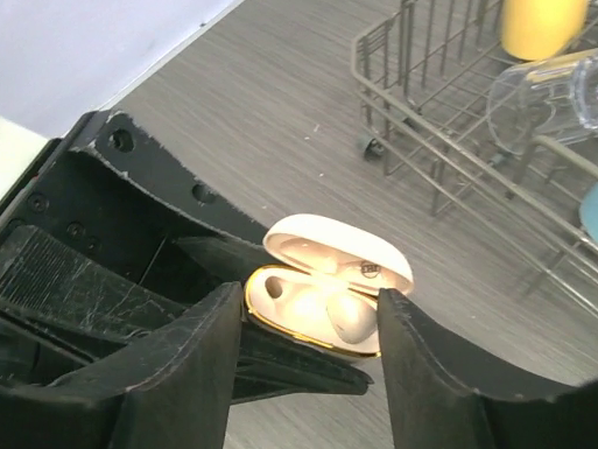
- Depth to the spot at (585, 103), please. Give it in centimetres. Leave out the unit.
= 34.4
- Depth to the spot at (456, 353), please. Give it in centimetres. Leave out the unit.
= 8.7
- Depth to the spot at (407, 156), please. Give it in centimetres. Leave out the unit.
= 46.1
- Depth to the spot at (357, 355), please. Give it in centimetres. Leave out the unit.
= 15.3
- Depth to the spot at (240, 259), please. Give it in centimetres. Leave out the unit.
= 17.0
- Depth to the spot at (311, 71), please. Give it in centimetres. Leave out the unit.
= 58.1
